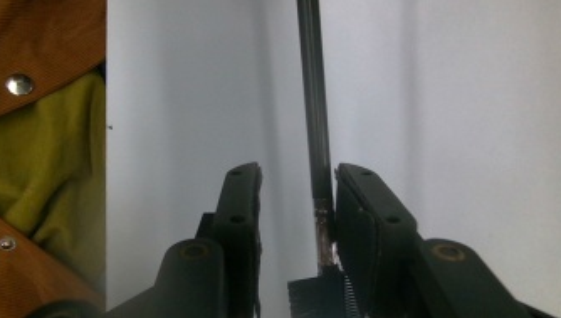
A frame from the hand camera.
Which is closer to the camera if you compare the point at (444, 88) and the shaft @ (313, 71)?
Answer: The closer one is the shaft @ (313, 71).
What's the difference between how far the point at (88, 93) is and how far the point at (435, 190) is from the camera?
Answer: 8.0 cm.
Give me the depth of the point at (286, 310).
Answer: It's 17.0 cm away.
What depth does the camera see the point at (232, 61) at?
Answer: Estimated at 17.1 cm.
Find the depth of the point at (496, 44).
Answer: I'd say 16.2 cm.
